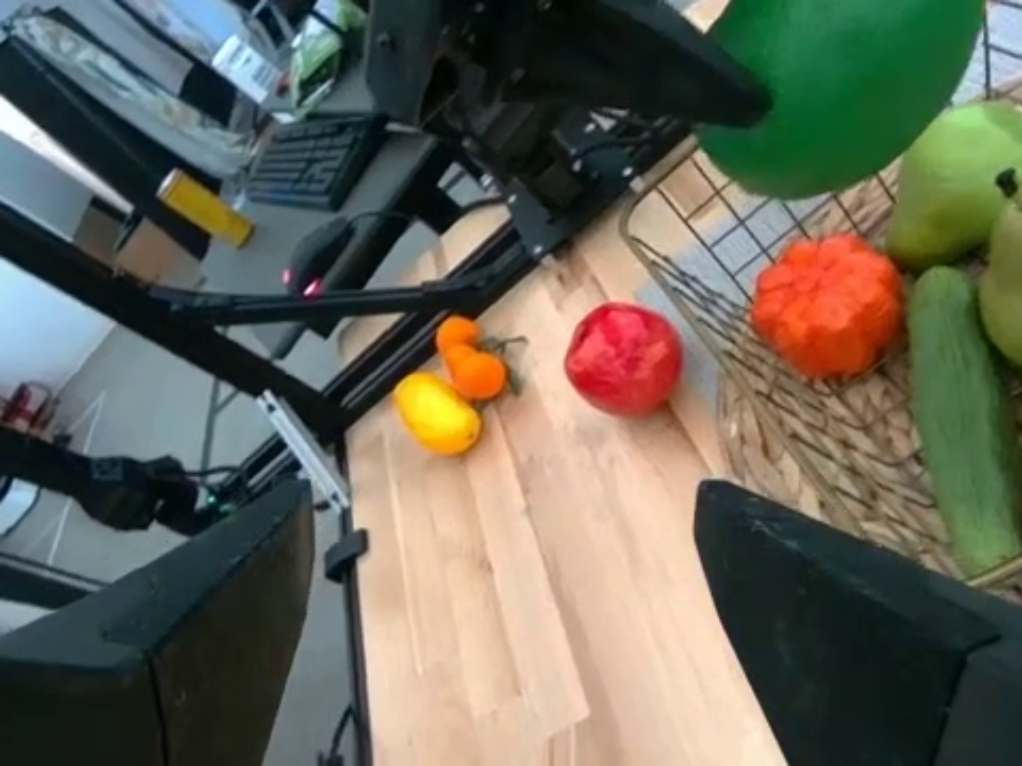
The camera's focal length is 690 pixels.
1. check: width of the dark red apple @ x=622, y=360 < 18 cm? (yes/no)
yes
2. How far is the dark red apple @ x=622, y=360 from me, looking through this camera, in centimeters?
roughly 46.5 cm
